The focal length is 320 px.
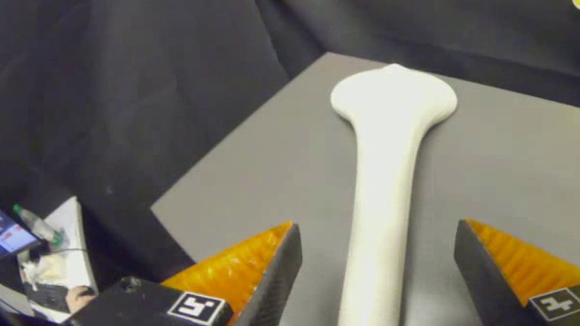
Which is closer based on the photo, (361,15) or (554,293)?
(554,293)

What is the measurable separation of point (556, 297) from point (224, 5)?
88.0 centimetres

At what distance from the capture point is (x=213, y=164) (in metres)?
0.341

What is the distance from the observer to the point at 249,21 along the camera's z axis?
791 mm

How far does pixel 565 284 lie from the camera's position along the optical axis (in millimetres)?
71

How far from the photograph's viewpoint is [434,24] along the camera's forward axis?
527 millimetres

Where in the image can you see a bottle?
[38, 226]

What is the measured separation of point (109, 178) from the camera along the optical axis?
819 mm

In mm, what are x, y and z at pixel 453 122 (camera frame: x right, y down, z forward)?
(154, -42, 272)

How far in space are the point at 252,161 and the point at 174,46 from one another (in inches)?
23.16

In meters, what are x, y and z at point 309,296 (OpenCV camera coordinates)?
(0.007, 0.111, 0.213)

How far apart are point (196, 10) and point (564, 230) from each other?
2.816 feet

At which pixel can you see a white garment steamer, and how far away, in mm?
(381, 207), 201 mm

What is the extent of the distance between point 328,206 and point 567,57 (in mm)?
519

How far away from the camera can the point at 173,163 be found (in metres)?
0.918

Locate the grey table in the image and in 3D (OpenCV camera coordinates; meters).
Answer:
[576, 187], at (0.217, 0.034, 0.176)

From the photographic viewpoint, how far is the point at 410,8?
20.92 inches

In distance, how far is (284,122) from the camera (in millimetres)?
354

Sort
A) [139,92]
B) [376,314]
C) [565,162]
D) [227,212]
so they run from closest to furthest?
1. [376,314]
2. [565,162]
3. [227,212]
4. [139,92]

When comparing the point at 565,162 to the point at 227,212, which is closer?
the point at 565,162
